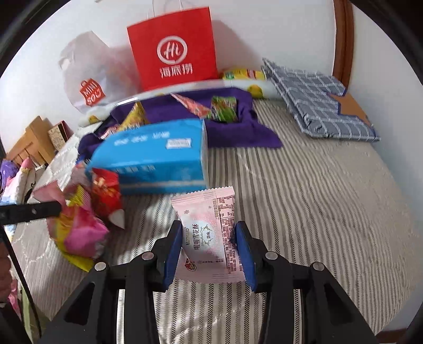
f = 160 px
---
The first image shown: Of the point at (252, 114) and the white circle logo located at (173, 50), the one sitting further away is the white circle logo located at (173, 50).
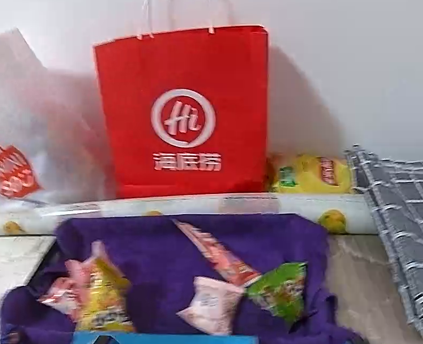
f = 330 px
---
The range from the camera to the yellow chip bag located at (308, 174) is 512 millimetres.
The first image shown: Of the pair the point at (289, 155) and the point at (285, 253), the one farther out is the point at (289, 155).
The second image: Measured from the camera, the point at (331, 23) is 463 millimetres away.
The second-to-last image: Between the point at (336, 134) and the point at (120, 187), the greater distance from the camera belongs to the point at (336, 134).
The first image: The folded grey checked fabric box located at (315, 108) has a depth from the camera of 260 millimetres.
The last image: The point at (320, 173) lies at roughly 517 millimetres from the camera.
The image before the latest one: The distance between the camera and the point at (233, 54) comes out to 403 millimetres.
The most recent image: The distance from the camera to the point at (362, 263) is 384 millimetres.
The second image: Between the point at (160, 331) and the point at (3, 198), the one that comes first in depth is the point at (160, 331).
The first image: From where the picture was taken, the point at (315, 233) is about 143 millimetres away.
